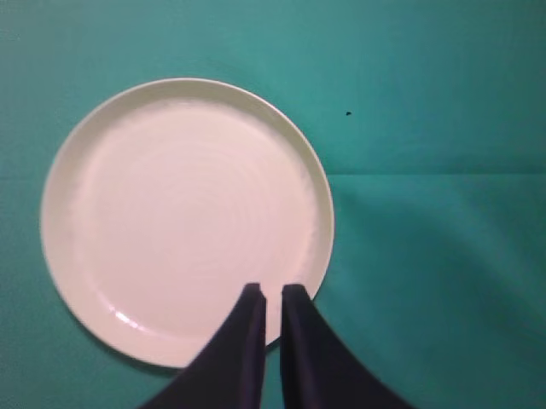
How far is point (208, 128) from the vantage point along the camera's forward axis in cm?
31.5

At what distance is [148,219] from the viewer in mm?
312

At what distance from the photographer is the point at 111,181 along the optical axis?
0.312 meters

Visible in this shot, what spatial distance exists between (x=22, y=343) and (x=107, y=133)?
0.542ft

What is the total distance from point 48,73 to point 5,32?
46mm

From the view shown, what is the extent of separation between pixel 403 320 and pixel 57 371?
25.4cm

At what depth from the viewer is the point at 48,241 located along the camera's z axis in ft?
0.981

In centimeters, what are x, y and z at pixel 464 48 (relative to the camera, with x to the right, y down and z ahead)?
(14.4, -10.7, 32.1)

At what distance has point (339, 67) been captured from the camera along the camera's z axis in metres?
0.321

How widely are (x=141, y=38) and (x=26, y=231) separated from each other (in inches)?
6.61

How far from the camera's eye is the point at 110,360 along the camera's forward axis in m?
0.307

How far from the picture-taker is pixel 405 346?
0.306 metres

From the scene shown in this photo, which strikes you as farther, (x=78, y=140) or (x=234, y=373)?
(x=78, y=140)

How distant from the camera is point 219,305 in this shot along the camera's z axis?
308 millimetres

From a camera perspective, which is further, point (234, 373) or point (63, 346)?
point (63, 346)

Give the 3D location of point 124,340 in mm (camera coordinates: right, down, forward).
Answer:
(-103, 105, 291)

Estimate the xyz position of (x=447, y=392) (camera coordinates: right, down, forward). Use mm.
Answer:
(124, 146, 304)

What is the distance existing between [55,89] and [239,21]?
0.148m

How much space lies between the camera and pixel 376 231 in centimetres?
31.3

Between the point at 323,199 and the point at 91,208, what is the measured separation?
0.169 metres
